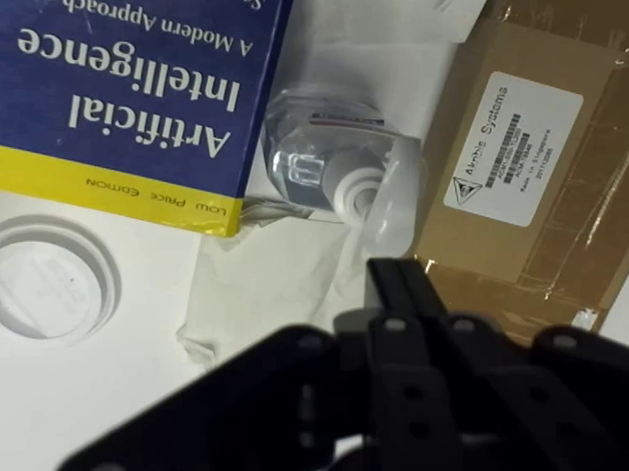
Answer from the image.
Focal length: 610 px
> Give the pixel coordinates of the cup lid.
(45, 280)
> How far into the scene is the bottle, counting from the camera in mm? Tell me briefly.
Roughly 278 millimetres.
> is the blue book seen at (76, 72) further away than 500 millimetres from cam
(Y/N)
N
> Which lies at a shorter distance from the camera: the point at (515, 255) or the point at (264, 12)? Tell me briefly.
the point at (264, 12)
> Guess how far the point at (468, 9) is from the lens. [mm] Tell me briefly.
About 342 millimetres from the camera.
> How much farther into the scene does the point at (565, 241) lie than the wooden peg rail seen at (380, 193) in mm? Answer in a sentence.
The camera can't see the wooden peg rail from here.
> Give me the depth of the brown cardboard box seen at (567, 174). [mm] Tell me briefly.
Close to 348 millimetres.
